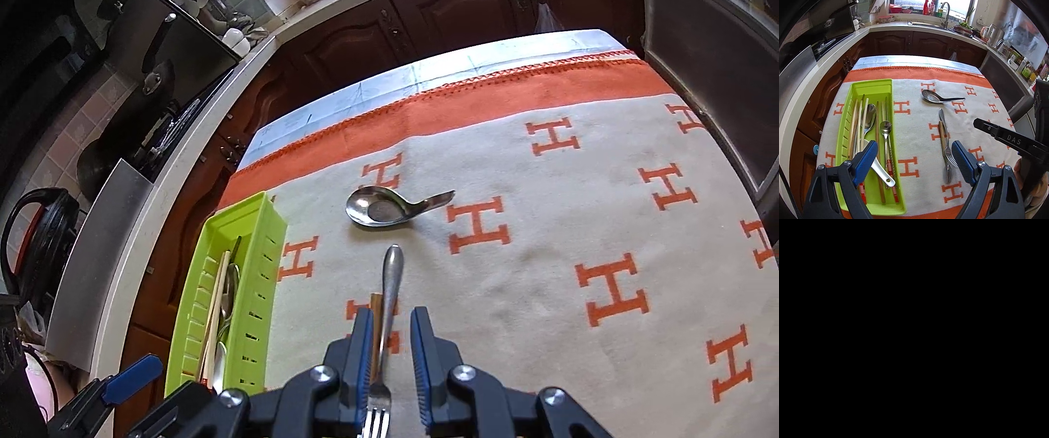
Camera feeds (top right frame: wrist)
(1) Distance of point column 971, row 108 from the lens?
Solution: 297 millimeters
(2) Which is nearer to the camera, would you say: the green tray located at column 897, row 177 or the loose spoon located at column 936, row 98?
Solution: the green tray
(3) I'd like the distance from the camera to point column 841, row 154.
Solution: 155 millimeters
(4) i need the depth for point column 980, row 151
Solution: 217 millimeters
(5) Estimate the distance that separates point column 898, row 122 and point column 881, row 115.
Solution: 43 millimeters
